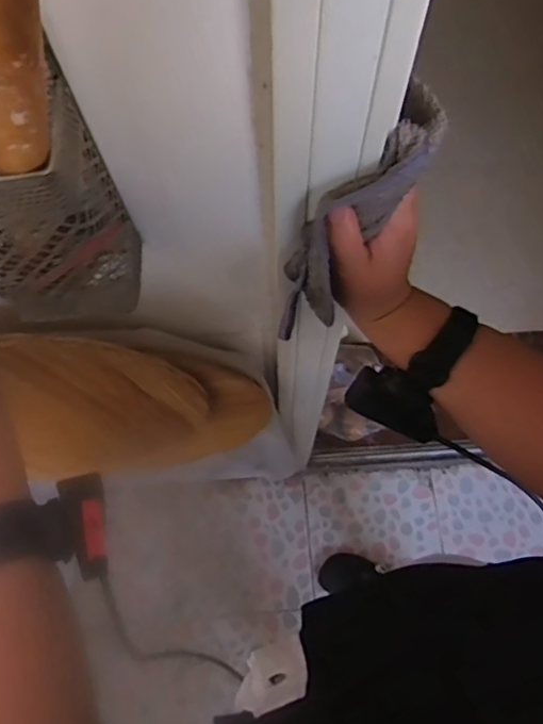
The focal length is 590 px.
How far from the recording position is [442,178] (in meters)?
1.81

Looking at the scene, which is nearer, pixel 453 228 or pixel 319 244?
pixel 319 244

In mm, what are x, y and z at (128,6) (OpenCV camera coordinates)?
(-59, -147, 245)

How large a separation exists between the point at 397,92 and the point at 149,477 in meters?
1.29

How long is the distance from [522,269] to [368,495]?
0.83 metres

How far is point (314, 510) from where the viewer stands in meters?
1.50

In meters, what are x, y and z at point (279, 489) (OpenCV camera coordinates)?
(0.020, 0.323, 1.505)

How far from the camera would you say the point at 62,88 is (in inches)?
10.40

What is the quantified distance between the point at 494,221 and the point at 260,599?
125.8 cm

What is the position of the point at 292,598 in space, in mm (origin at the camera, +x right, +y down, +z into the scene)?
(50, 569, 1424)

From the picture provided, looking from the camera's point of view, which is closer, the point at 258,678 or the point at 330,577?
the point at 258,678

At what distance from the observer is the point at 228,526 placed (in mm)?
1459

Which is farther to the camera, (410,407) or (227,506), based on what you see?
(227,506)

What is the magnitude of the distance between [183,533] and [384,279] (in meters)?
1.19

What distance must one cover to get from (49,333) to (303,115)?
0.27m

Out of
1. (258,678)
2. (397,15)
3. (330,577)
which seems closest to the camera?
(397,15)

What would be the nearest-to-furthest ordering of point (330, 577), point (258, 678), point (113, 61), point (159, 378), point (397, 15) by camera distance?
point (397, 15), point (113, 61), point (258, 678), point (159, 378), point (330, 577)

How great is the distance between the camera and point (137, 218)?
0.38m

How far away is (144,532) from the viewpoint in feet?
4.71

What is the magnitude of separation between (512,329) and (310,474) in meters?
0.81

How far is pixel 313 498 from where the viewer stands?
1.51 metres

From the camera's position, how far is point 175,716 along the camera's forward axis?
4.283 feet

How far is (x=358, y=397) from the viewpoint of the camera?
0.45 m
